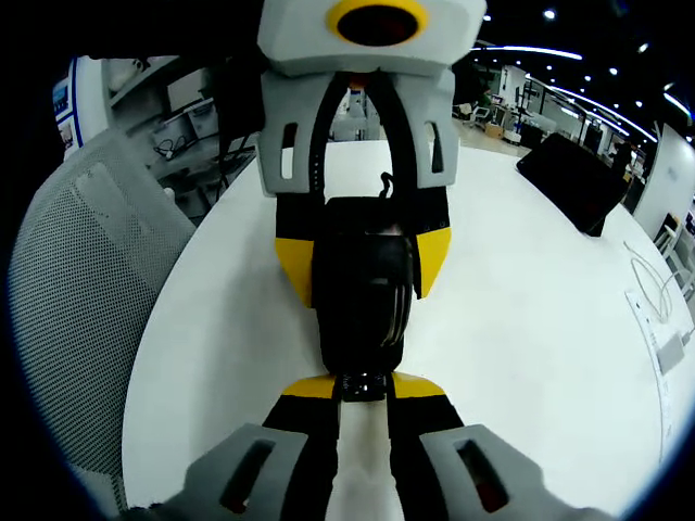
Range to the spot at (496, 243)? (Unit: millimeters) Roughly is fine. ~211mm
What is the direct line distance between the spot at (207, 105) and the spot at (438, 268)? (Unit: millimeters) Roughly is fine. ~1434mm
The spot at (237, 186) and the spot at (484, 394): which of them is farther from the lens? the spot at (237, 186)
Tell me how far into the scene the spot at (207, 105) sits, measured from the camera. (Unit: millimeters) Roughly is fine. ~840mm
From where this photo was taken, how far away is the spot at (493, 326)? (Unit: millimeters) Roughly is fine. ~148mm
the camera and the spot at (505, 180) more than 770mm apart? no
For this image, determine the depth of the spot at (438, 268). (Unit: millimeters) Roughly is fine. ~125mm
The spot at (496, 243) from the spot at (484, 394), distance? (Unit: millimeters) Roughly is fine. ~158mm
